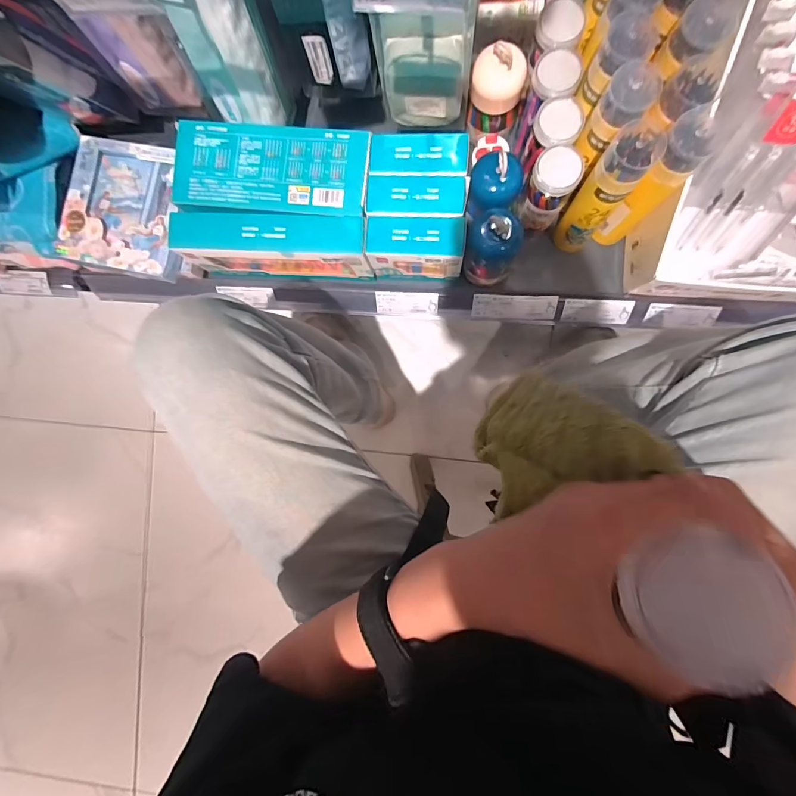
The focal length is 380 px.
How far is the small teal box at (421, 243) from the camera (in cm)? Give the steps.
Endpoints: (365, 246), (464, 246)
Actual span ≈ 13.3 cm
Span in the image = 464 - 365 = 99 px
Distance = focal length * actual span / span in the image = 380 * 13.3 / 99 = 51.1 cm
